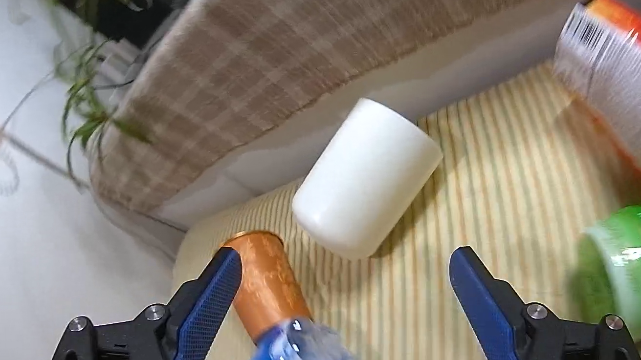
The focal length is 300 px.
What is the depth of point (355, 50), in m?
0.215
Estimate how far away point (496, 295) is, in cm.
7.8
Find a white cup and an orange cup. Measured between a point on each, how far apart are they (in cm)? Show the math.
White cup: pixel (380, 159), depth ~ 18.3 cm
Orange cup: pixel (268, 299), depth ~ 20.1 cm
Gap in the image plane ~ 12.7 cm
Depth gap = 20.1 - 18.3 = 1.8 cm
Distance = sqrt(gap in the image plane**2 + depth gap**2) = sqrt(12.7**2 + 1.8**2) = 12.8 cm
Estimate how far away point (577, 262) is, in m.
0.129
